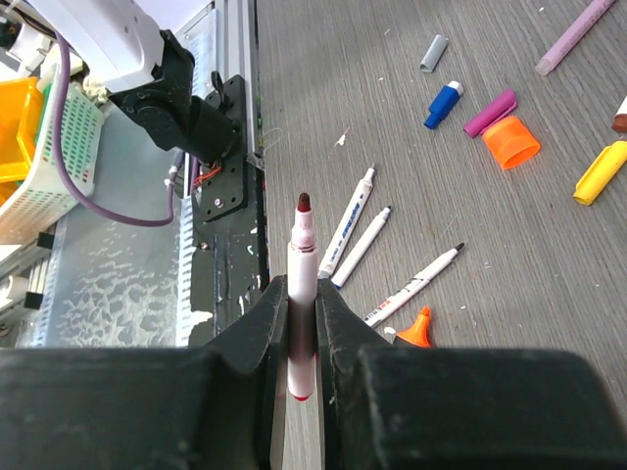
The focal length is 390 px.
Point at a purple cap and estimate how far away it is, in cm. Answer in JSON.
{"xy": [506, 103], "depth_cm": 28.2}
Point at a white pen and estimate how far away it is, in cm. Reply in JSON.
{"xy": [358, 252], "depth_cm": 32.3}
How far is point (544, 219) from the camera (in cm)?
25.3
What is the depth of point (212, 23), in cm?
60.9
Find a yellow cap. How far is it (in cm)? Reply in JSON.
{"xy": [612, 157], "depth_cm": 23.2}
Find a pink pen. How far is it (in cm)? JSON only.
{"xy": [591, 15], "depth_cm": 26.6}
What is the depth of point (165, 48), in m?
0.363
